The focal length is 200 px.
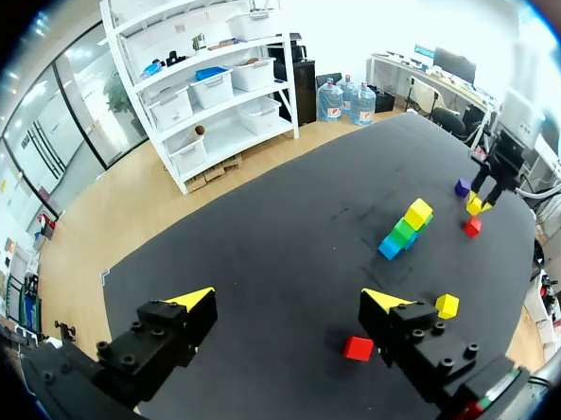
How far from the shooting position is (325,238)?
32.6 centimetres

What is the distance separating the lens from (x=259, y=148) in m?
1.745

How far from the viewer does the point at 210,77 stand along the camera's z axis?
1024 millimetres

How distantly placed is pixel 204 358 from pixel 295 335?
144 mm

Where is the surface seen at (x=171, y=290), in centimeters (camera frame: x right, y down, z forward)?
(-19.3, 13.9, 29.2)

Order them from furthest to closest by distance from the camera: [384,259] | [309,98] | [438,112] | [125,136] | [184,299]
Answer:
[125,136] → [309,98] → [438,112] → [384,259] → [184,299]

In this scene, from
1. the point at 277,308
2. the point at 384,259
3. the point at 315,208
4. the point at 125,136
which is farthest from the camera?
the point at 125,136

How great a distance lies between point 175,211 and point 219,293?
1.329 m

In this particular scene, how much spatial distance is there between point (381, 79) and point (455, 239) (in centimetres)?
290.7

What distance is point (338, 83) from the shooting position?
5.797 ft

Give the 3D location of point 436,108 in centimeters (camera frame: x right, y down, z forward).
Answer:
(135.8, -92.4, 117.7)

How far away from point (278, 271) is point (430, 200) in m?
0.358

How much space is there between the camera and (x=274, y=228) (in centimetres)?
35.0

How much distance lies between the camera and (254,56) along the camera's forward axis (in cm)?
140.7

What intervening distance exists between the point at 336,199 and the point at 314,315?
0.719 feet

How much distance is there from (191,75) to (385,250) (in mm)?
1758

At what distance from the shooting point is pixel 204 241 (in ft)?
1.142

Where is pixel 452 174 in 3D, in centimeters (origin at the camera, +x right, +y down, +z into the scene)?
(47.1, -10.5, 38.9)

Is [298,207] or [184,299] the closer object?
[184,299]

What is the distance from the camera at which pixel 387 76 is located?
6.953 ft

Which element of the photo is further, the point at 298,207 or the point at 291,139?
the point at 291,139

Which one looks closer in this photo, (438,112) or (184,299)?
(184,299)

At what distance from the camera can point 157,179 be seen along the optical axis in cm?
168.6
